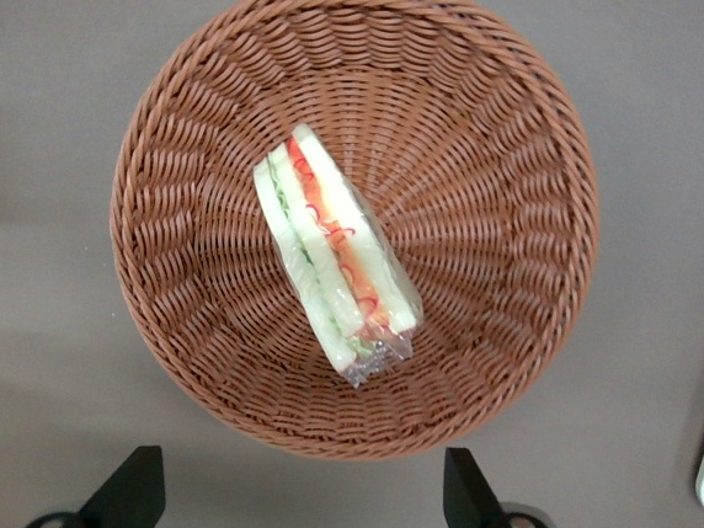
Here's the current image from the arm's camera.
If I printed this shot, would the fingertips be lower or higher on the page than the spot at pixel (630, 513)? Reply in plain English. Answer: In the shot, the fingertips appear higher than the spot at pixel (630, 513).
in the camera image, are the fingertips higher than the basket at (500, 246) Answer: Nope.
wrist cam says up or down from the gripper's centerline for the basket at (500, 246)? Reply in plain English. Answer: As shown by the wrist cam, the gripper reaches the basket in aim by moving up.
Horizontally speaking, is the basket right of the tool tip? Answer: Yep
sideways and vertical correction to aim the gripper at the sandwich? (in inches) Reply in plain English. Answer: Aligning the claw with the sandwich in the gripper frame takes 0.3 inches right and 2.2 inches up.
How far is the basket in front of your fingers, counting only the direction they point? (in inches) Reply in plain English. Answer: The approach depth from the fingertips to the basket is about 6.9 inches.
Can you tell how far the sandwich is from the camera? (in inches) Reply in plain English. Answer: The distance between the lens and the sandwich is 9.5 inches.
